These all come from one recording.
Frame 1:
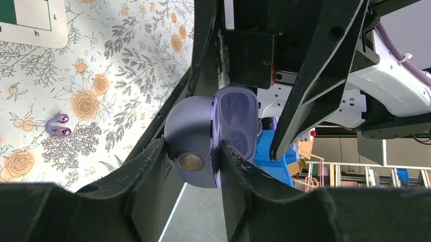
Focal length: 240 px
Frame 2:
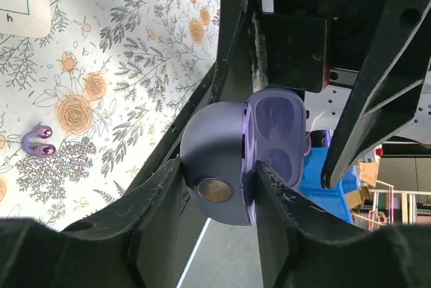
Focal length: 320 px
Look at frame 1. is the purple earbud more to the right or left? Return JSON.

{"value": "left"}

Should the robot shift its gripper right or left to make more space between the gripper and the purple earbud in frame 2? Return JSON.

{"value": "right"}

